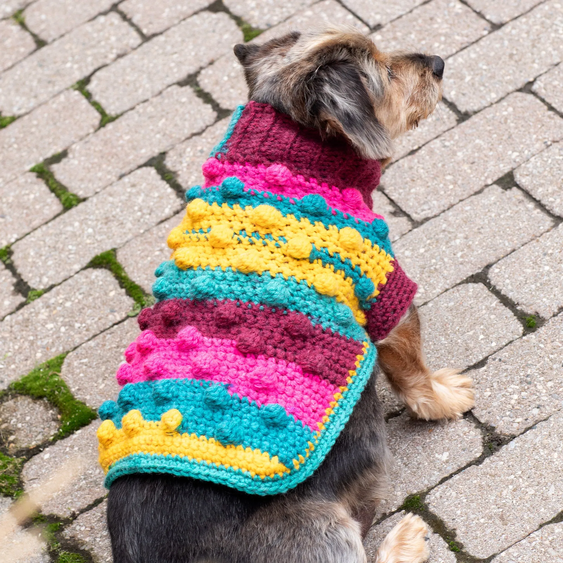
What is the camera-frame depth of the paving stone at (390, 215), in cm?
407.8
